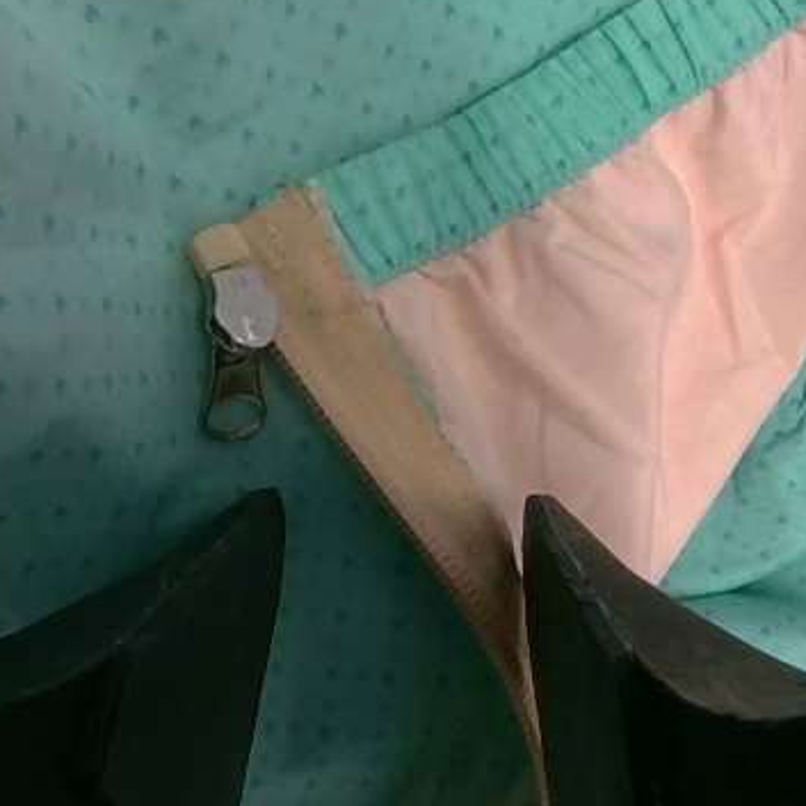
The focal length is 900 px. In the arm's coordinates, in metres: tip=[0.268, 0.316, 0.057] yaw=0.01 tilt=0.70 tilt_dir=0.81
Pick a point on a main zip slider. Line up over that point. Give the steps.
Main zip slider: at (231, 350)
Going straight down, the gripper lands at: (400, 513)
Gap right in the picture: about -0.024 m
Gap up in the picture: about 0.031 m
Picture right, in the arm's axes = (cos(yaw), sin(yaw)) = (cos(0.01), sin(0.01)) = (1.000, 0.010)
Picture up, in the arm's axes = (-sin(yaw), cos(yaw)) = (-0.010, 1.000)
Move = gap right * picture right + gap up * picture up = -0.024 * (1.000, 0.010) + 0.031 * (-0.010, 1.000) = (-0.024, 0.031) m
New position = tip + move = (0.268, 0.316) + (-0.024, 0.031) = (0.244, 0.347) m
Length of the move = sqrt((-0.024)^2 + 0.031^2) = 0.039 m
Lined up to begin with (within 0.02 m)? 0.039 >= 0.02, so no
